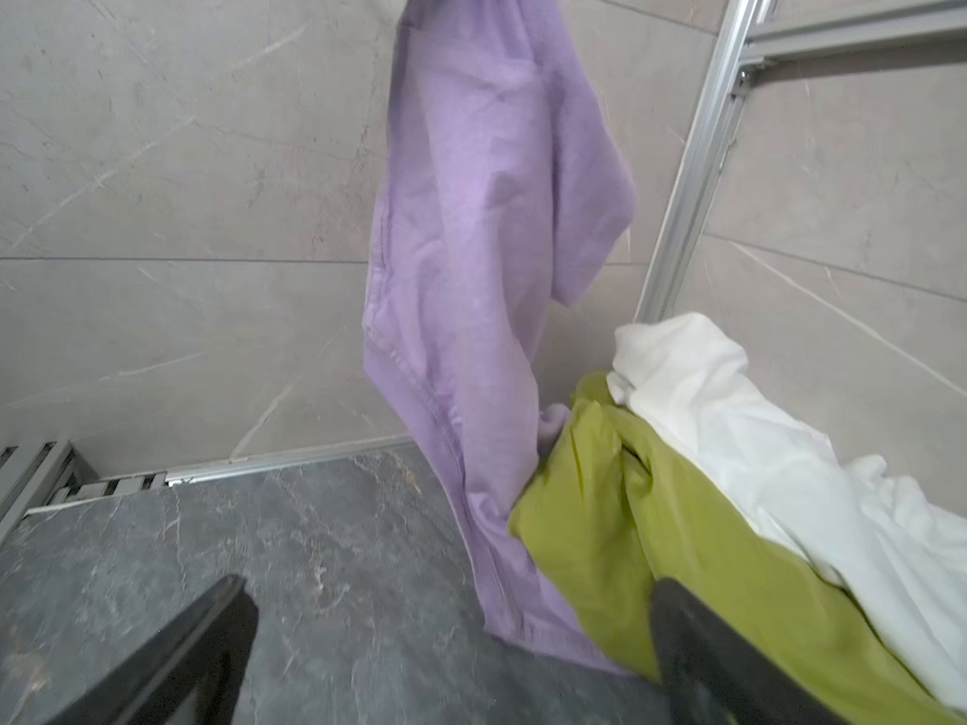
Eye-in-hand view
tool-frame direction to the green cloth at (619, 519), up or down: down
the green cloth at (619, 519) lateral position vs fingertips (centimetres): right by 11.3
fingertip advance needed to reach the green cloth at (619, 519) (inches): 5.2
